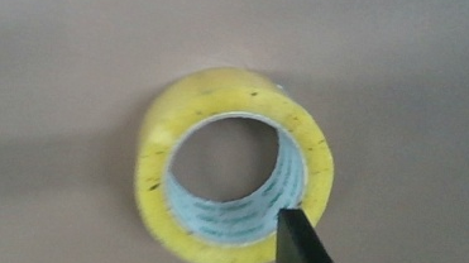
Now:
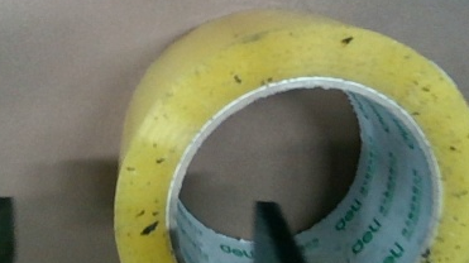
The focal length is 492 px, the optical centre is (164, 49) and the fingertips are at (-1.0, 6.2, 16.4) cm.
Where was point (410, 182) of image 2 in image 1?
[295, 167]
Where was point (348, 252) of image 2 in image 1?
[266, 206]
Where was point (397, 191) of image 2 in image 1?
[291, 172]
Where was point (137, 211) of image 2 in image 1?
[147, 178]
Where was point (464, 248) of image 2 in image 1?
[319, 201]
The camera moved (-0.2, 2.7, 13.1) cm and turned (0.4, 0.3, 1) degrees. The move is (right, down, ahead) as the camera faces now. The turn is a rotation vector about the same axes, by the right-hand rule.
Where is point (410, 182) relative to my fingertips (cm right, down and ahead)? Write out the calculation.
Match in image 1: (295, 167)
Lens distortion: small
Without the rotation = (295, 167) rotated by (-0.4, -0.3, -1) degrees = (295, 168)
Parallax in x = 295 - 410 = -115 px
Pixels from centre = 295 - 164 = 131 px
Depth = (focal length · move right - pixels from centre · move ahead) / parallax = (492 · (-0.2) - 131 · 13.1) / (-115) = (-98.4 - 1716.1) / (-115) = -1814.5 / (-115) = 15.8 cm
Right of the camera = (x - centre x) · depth / focal length = (410 - 164) · 15.8 / 492 = 7.9 cm
Down from the camera = (y - centre y) · depth / focal length = (182 - 49) · 15.8 / 492 = 4.3 cm
From the fingertips = (right, down, depth) - fingertips = (7.9, 4.3, 15.8) - (-1.0, 6.2, 16.4) = (8.9, -1.9, -0.6) cm
Is that point where the fingertips would close? no
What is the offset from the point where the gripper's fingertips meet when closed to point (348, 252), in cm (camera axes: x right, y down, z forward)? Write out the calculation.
Match in image 1: (266, 206)
Lens distortion: small
Without the rotation = (266, 206) rotated by (-0.4, -0.3, -1) degrees = (266, 208)
Parallax in x = 266 - 348 = -82 px
Pixels from centre = 266 - 164 = 102 px
Depth = (focal length · move right - pixels from centre · move ahead) / parallax = (492 · (-0.2) - 102 · 13.1) / (-82) = (-98.4 - 1336.2) / (-82) = -1434.6 / (-82) = 17.5 cm
Right of the camera = (x - centre x) · depth / focal length = (348 - 164) · 17.5 / 492 = 6.5 cm
Down from the camera = (y - centre y) · depth / focal length = (252 - 49) · 17.5 / 492 = 7.2 cm
From the fingertips = (right, down, depth) - fingertips = (6.5, 7.2, 17.5) - (-1.0, 6.2, 16.4) = (7.5, 1.0, 1.1) cm
Is that point where the fingertips would close? no
